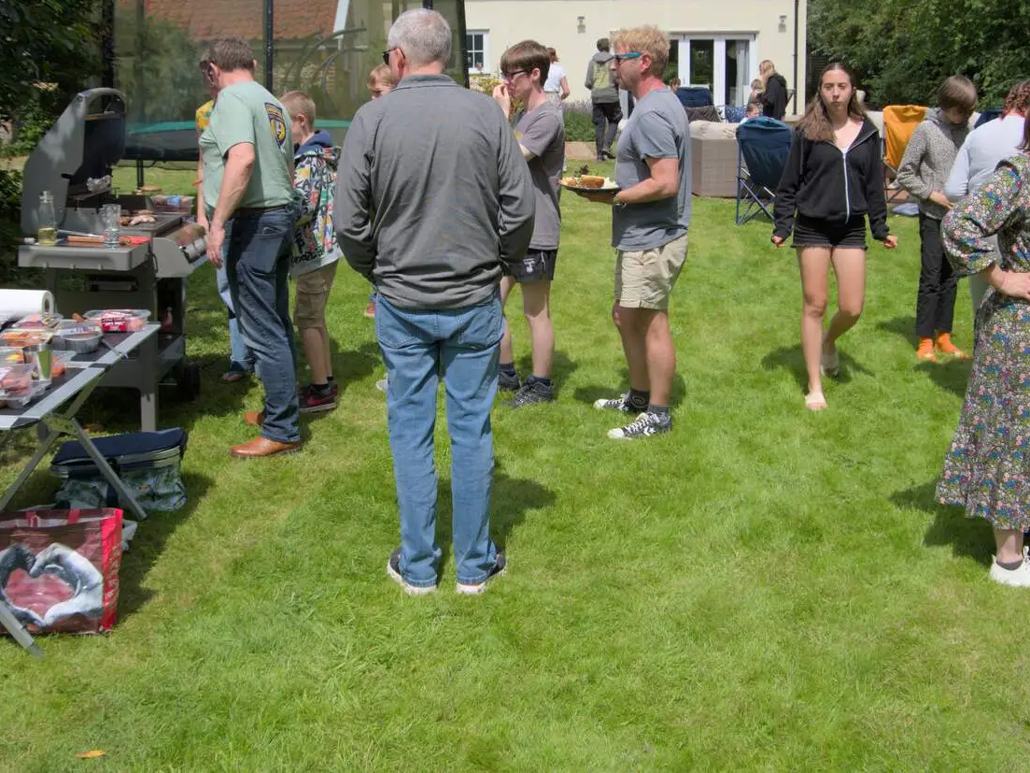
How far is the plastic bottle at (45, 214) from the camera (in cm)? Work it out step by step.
Opposite edges: (46, 189), (46, 246)
True size ≈ 25.3 cm
Apparent size = 246 − 189 = 57 px
Focal length ≈ 1130 px
Distance = focal length × true size / apparent size = 1130 × 25.3 / 57 = 501.6 cm
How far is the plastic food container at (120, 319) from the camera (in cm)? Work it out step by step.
Opposite edges: (85, 316), (149, 316)
True size ≈ 24.0 cm
Apparent size = 149 − 85 = 64 px
Distance = focal length × true size / apparent size = 1130 × 24.0 / 64 = 423.8 cm
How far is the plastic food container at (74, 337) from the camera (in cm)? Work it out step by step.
Opposite edges: (52, 337), (103, 337)
True size ≈ 17.8 cm
Apparent size = 103 − 52 = 51 px
Distance = focal length × true size / apparent size = 1130 × 17.8 / 51 = 394.4 cm
